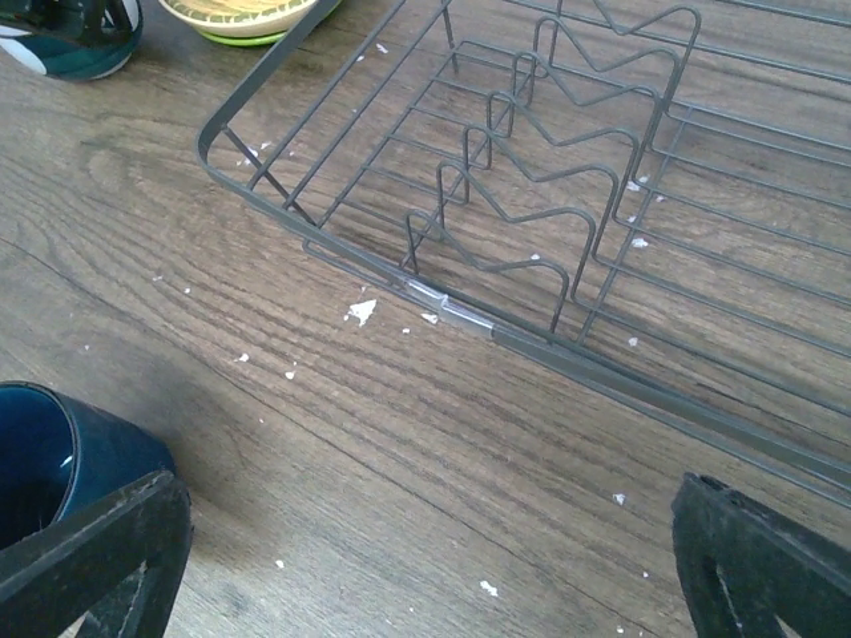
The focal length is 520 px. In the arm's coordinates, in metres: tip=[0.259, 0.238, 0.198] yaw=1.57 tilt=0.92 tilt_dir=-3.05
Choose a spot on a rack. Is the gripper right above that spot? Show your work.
Rack: at (509, 196)
Going straight down, the gripper lands at: (476, 554)
Gap right in the picture ≈ 0.031 m
Gap up in the picture ≈ 0.216 m
Picture right, in the arm's axes = (cos(yaw), sin(yaw)) = (cos(1.57), sin(1.57)) = (0.001, 1.000)
Picture up, in the arm's axes = (-sin(yaw), cos(yaw)) = (-1.000, 0.001)
Move = gap right · picture right + gap up · picture up = 0.031 · (0.001, 1.000) + 0.216 · (-1.000, 0.001) = (-0.216, 0.031) m
New position = tip + move = (0.259, 0.238) + (-0.216, 0.031) = (0.043, 0.269) m
Length of the move = √((-0.216)² + 0.031²) = 0.218 m
Lined up (within 0.02 m)? 0.218 ≥ 0.02, so no
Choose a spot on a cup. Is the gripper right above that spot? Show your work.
Cup: at (45, 472)
Going straight down, the gripper lands at: (476, 554)
Gap right in the picture ≈ -0.232 m
Gap up in the picture ≈ 0.039 m
Picture right, in the arm's axes = (cos(yaw), sin(yaw)) = (cos(1.57), sin(1.57)) = (0.001, 1.000)
Picture up, in the arm's axes = (-sin(yaw), cos(yaw)) = (-1.000, 0.001)
Move = gap right · picture right + gap up · picture up = -0.232 · (0.001, 1.000) + 0.039 · (-1.000, 0.001) = (-0.039, -0.232) m
New position = tip + move = (0.259, 0.238) + (-0.039, -0.232) = (0.220, 0.006) m
Length of the move = √((-0.039)² + (-0.232)²) = 0.235 m
Lined up (within 0.02 m)? 0.235 ≥ 0.02, so no
